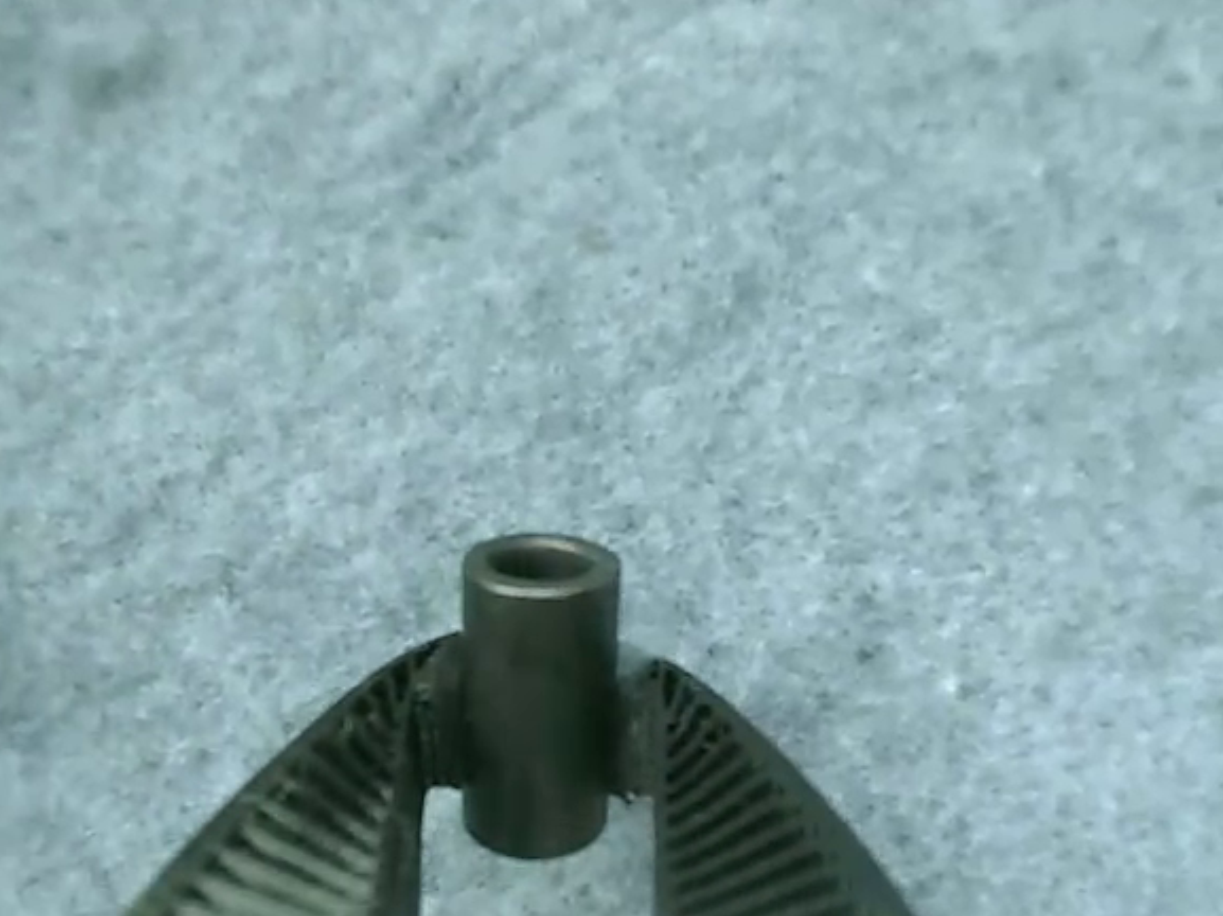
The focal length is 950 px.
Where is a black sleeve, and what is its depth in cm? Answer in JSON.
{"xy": [541, 611], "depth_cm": 10.3}
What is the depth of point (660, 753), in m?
0.105
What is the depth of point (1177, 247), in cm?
13.2
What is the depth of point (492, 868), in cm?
14.8
